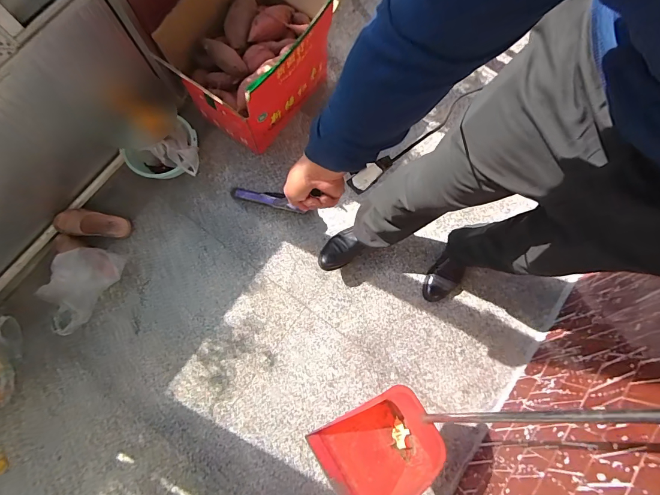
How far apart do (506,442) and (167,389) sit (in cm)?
106.2

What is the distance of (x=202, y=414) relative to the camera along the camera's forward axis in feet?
3.74

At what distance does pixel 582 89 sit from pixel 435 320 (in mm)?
897

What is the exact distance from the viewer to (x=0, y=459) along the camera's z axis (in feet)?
3.68

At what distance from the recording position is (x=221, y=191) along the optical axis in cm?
130.7

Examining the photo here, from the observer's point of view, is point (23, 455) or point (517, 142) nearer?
point (517, 142)

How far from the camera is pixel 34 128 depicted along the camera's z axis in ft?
3.58

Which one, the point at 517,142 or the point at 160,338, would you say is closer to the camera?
the point at 517,142

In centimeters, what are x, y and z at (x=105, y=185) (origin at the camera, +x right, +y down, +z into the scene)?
(-82.5, -22.8, 128.0)

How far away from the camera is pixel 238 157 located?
1.35 metres

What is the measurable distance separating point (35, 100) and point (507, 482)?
1713 millimetres

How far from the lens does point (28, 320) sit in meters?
1.25

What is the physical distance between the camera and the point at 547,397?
97.4cm

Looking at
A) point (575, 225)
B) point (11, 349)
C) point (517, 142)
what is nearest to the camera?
point (517, 142)

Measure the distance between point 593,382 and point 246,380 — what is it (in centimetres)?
98.7

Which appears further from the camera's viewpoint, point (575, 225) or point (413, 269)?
point (413, 269)

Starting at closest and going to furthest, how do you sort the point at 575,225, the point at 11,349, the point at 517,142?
the point at 517,142, the point at 575,225, the point at 11,349

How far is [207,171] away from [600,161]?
118.1 cm

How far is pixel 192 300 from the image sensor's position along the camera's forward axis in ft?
4.02

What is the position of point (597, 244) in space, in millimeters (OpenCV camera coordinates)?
(459, -6, 600)

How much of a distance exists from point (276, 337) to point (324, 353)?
0.560 ft

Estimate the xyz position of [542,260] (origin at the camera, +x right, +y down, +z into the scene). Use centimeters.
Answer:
(44.3, 2.8, 73.0)

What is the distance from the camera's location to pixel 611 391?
0.81 meters
